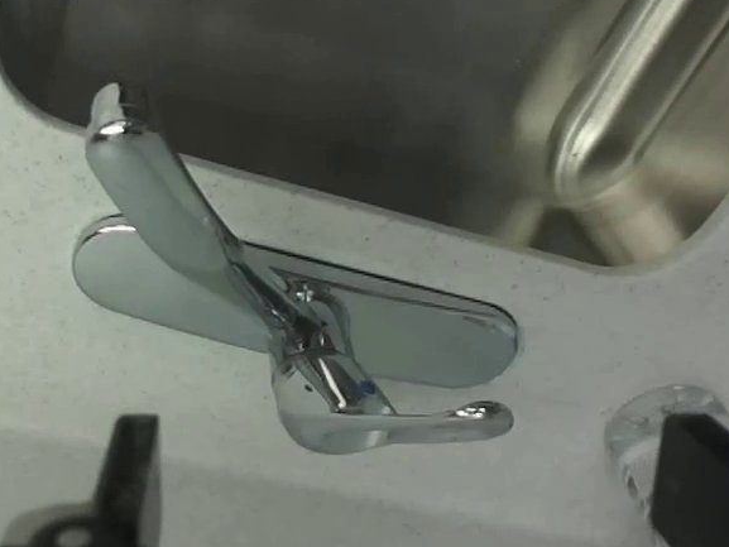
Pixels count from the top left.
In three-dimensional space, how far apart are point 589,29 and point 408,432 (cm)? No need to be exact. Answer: 32 cm.
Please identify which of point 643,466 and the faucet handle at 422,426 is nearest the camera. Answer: The faucet handle at 422,426.
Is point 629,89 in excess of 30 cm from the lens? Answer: Yep.
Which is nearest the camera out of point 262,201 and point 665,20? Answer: Point 262,201.
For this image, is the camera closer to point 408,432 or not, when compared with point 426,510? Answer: Yep.
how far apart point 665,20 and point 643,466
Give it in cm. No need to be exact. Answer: 26 cm.
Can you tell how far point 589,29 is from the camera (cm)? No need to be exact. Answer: 61 cm.
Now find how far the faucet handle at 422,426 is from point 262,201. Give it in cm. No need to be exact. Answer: 15 cm.
